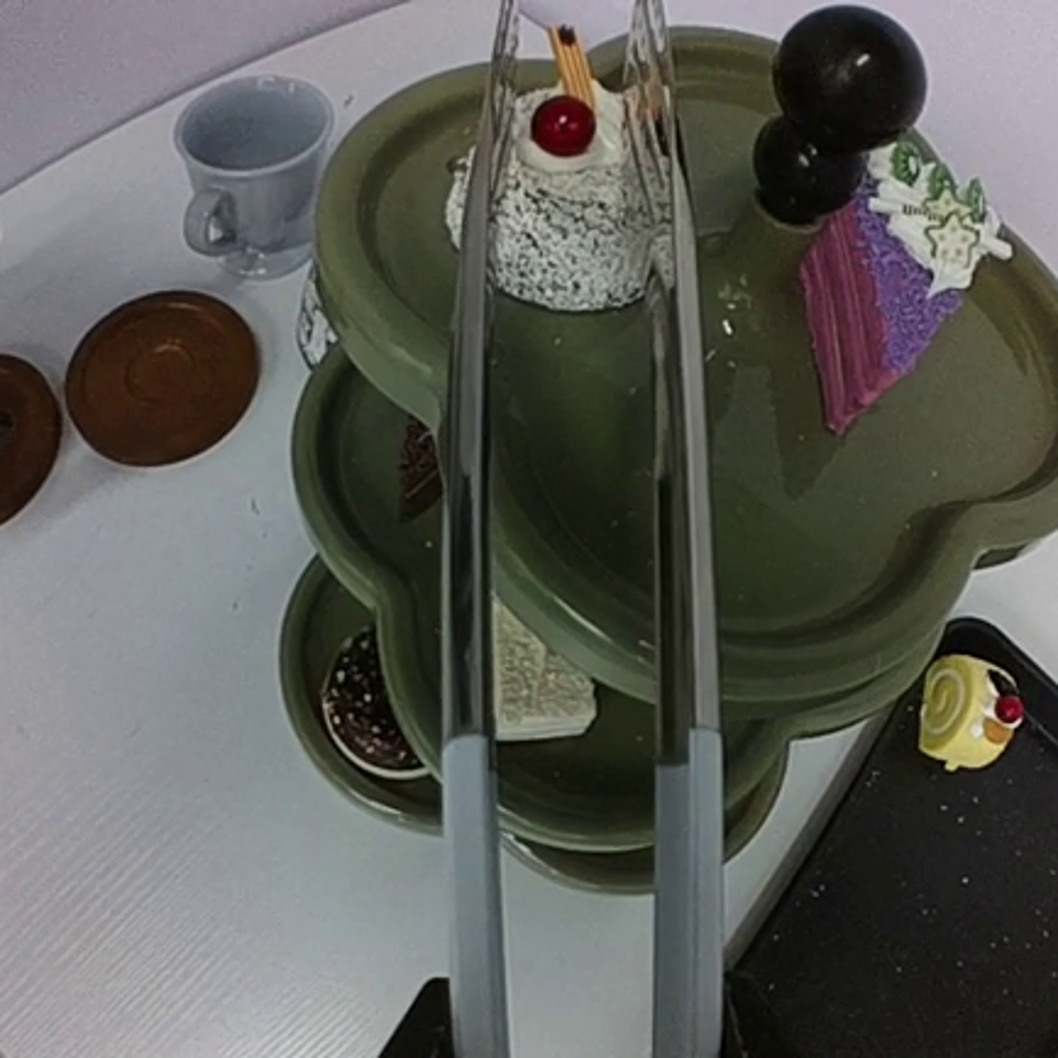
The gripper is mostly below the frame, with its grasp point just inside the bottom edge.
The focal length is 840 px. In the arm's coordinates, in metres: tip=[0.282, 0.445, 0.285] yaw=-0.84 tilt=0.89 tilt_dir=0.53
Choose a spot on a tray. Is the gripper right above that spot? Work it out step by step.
Tray: pixel (946, 959)
Spot straight below the gripper: (443, 949)
Gap right in the image ≈ 0.267 m
Gap up in the image ≈ -0.020 m
Image right, in the arm's axes = (cos(yaw), sin(yaw)) = (cos(-0.84), sin(-0.84)) = (0.667, -0.745)
Image up, in the arm's axes = (-sin(yaw), cos(yaw)) = (0.745, 0.667)
Move = gap right × image right + gap up × image up = 0.267 × (0.667, -0.745) + (-0.020) × (0.745, 0.667) = (0.163, -0.212) m
Target = tip + move = (0.282, 0.445) + (0.163, -0.212) = (0.445, 0.233) m
Distance to move = √(0.163² + (-0.212)²) = 0.267 m
Lined up (within 0.02 m)? 0.267 ≥ 0.02, so no
